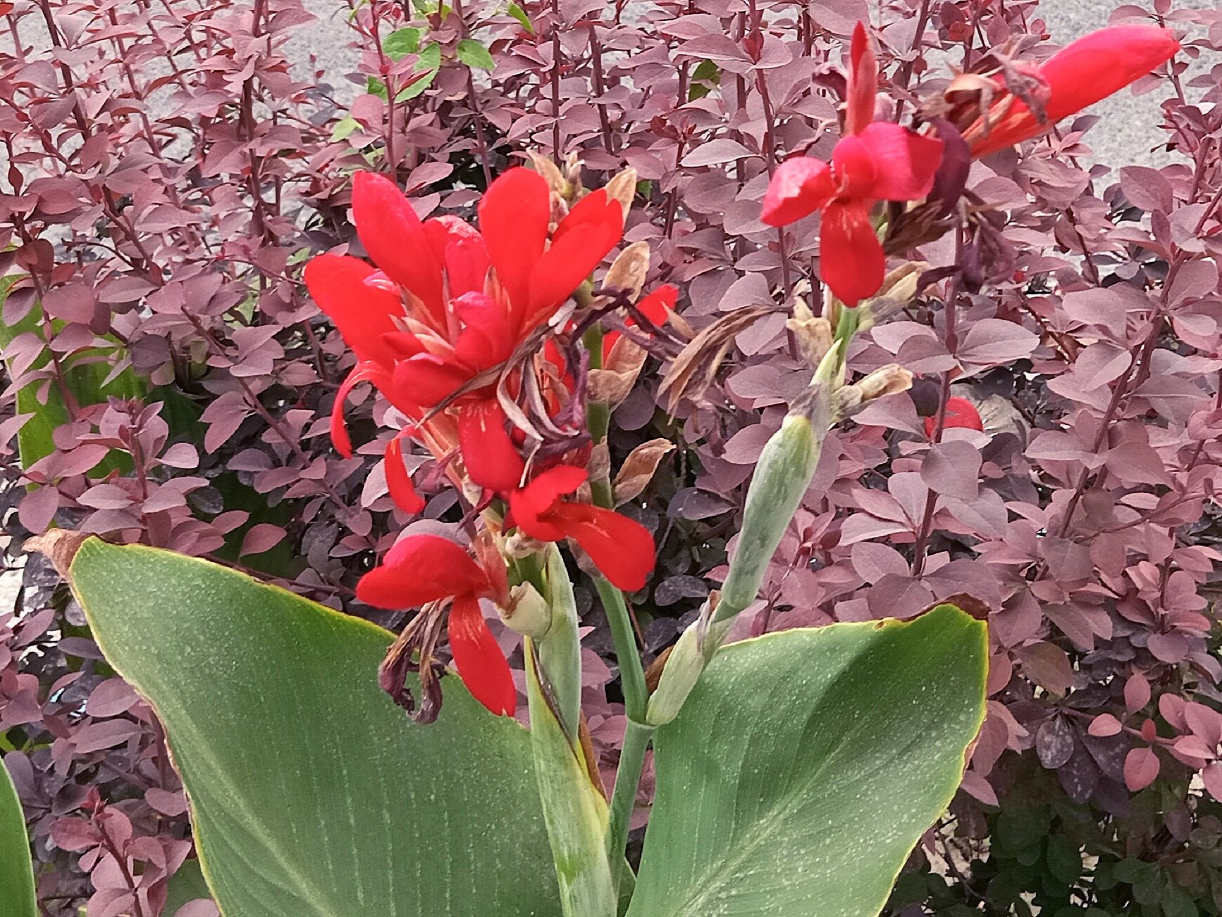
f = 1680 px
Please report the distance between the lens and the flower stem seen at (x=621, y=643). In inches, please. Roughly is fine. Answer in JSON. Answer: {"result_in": 24}
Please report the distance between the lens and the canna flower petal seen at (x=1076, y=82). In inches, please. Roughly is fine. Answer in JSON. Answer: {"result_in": 20}
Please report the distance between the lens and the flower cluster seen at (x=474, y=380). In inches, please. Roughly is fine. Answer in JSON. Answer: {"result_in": 21}
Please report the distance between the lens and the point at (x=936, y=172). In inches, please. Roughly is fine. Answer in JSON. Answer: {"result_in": 20}
